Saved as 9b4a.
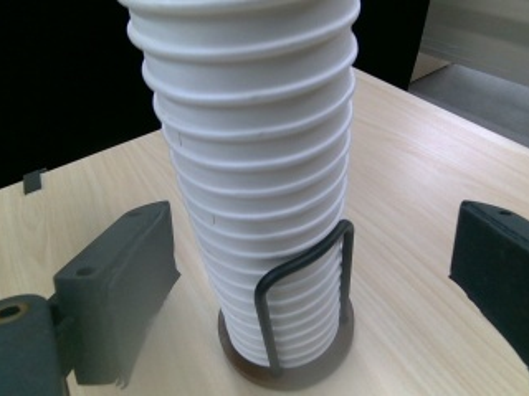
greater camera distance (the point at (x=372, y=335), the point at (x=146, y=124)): the point at (x=146, y=124)
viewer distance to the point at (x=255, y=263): 17.9 centimeters
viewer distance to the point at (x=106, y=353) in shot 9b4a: 6.9 centimeters
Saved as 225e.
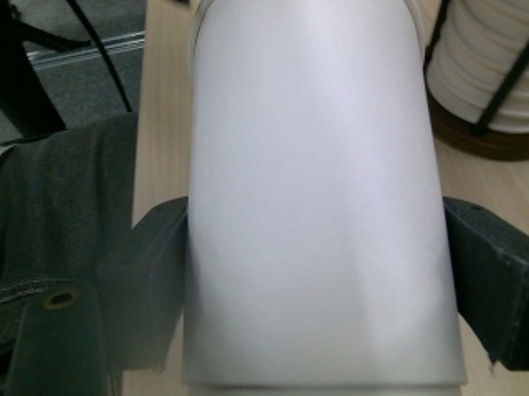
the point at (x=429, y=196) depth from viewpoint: 7.7 centimeters
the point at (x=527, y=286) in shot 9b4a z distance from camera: 7.0 centimeters
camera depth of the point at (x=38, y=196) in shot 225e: 29.5 centimeters
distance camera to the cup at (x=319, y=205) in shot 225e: 6.9 centimeters
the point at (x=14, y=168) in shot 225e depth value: 30.7 centimeters
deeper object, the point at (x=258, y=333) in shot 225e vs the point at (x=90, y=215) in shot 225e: the point at (x=90, y=215) in shot 225e
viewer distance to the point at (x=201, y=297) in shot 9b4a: 32.1 centimeters
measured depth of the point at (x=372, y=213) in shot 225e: 7.0 centimeters
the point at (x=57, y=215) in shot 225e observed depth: 28.9 centimeters
